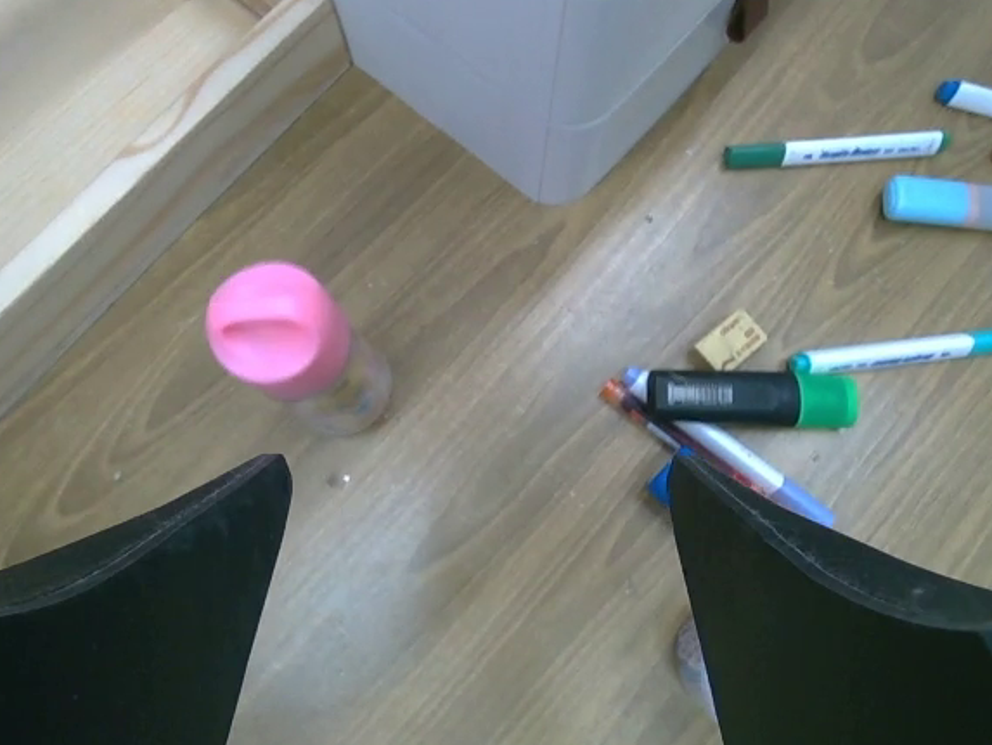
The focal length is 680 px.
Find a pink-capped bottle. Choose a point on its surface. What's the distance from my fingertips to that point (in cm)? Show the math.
Where the fingertips would meet: pixel (475, 470), depth: about 14.9 cm
Pink-capped bottle: pixel (279, 331), depth: about 21.9 cm
Forward = object depth - fingertip depth = 21.9 - 14.9 = 7.0 cm
Right of the fingertips: about -6.6 cm
Down from the fingertips: about -3.6 cm
Distance = sqrt(forward^2 + right^2 + down^2) = sqrt(7.0^2 + (-6.6)^2 + (-3.6)^2) = 10.3 cm
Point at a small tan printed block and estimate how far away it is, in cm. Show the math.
Location: (736, 336)
Edge pixels: (717, 326), (745, 358)
Apparent size = sqrt((745 - 717)^2 + (358 - 326)^2) = 43 px
Real size: about 2.1 cm
Depth = focal length * real size / apparent size = 680 * 2.1 / 43 = 33.2 cm
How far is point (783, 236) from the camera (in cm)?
36.3
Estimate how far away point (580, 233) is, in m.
0.361
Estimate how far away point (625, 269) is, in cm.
35.8
